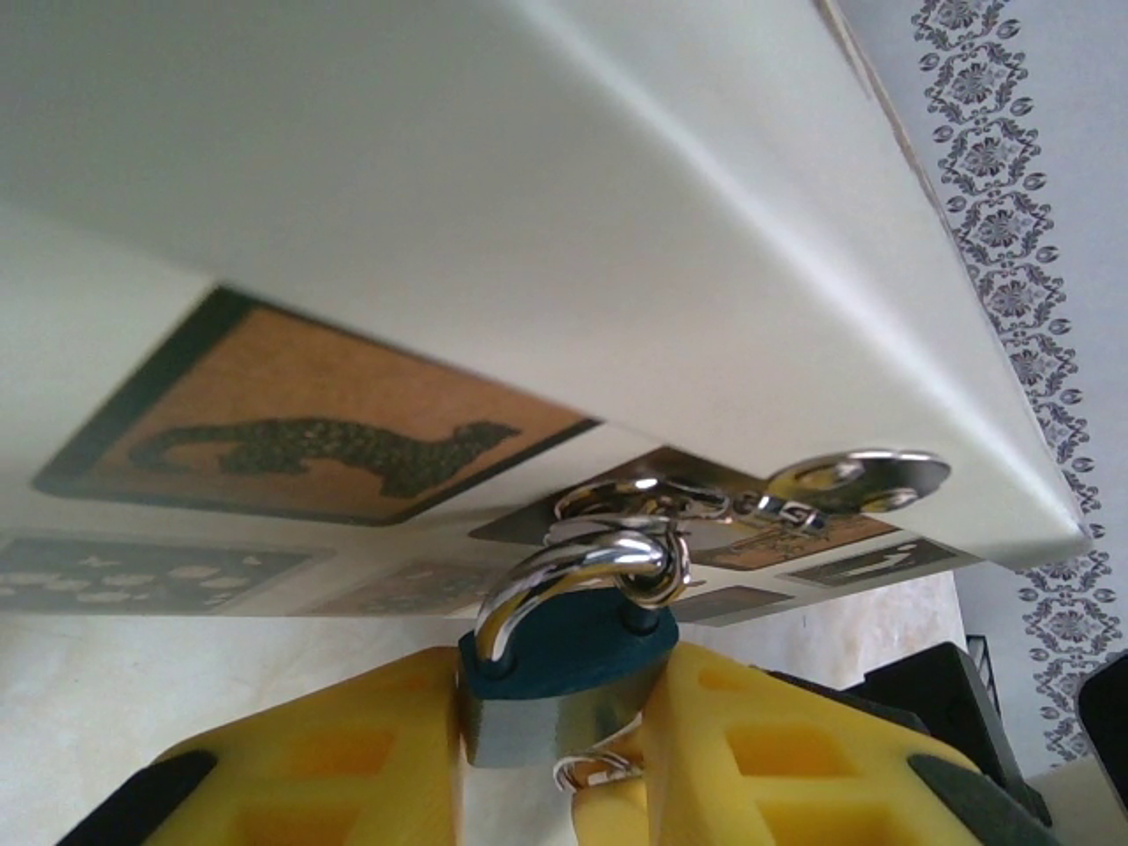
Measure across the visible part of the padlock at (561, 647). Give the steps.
True size ≈ 2.6 cm
Endpoints: (462, 659), (678, 633)
Apparent size = √((678 - 462)² + (659 - 633)²) = 218 px
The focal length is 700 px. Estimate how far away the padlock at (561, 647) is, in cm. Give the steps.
Depth = focal length · true size / apparent size = 700 · 2.6 / 218 = 8.3 cm
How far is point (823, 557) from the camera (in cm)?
11.4
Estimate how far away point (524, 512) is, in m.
0.083
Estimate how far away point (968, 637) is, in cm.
65.0
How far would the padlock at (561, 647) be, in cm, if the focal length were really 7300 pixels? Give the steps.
Depth = focal length · true size / apparent size = 7300 · 2.6 / 218 = 87.1 cm
